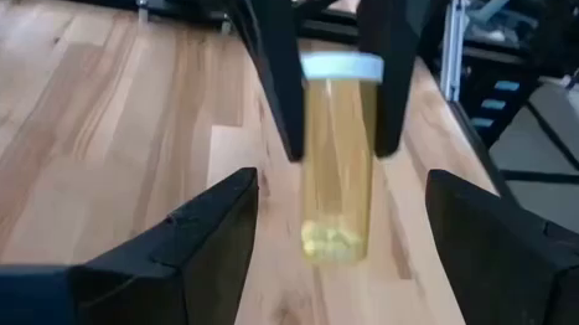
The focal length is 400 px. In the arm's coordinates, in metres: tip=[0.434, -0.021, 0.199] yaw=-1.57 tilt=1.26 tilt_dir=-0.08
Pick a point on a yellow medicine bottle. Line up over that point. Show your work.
Yellow medicine bottle: pixel (336, 178)
Spot straight below the gripper: (336, 221)
Gap right in the image ≈ -0.002 m
Gap up in the image ≈ 0.009 m
Image right, in the arm's axes = (cos(yaw), sin(yaw)) = (cos(-1.57), sin(-1.57)) = (0.001, -1.000)
Image up, in the arm's axes = (-sin(yaw), cos(yaw)) = (1.000, 0.001)
Move = gap right * image right + gap up * image up = -0.002 * (0.001, -1.000) + 0.009 * (1.000, 0.001) = (0.009, 0.002) m
New position = tip + move = (0.434, -0.021) + (0.009, 0.002) = (0.443, -0.019) m
Distance to move = sqrt(0.009^2 + 0.002^2) = 0.009 m
Lined up to begin with (within 0.02 m)? 0.009 < 0.02, so yes
